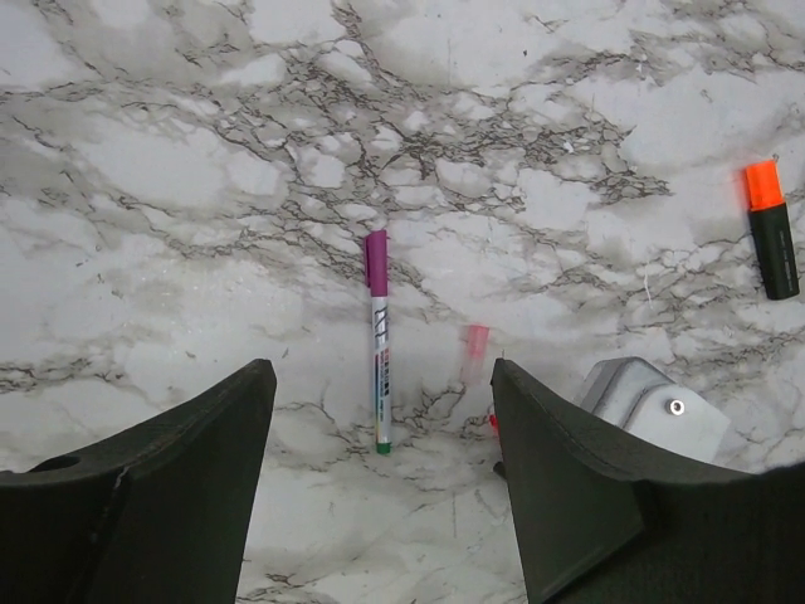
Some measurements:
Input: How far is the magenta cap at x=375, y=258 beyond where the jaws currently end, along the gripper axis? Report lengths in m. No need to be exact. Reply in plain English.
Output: Moving straight along its axis, the tool tip reaches the level of the magenta cap at x=375, y=258 after 0.14 m.
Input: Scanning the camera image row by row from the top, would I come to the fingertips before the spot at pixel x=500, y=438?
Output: Yes.
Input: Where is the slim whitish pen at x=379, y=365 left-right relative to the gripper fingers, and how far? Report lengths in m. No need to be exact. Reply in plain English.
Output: With respect to the gripper tips, the lateral displacement of the slim whitish pen at x=379, y=365 is 0.01 m to the left.
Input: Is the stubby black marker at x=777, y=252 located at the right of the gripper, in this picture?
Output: Yes
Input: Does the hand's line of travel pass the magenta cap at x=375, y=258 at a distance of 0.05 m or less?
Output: No
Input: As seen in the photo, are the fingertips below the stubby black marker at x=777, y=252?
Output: Yes.
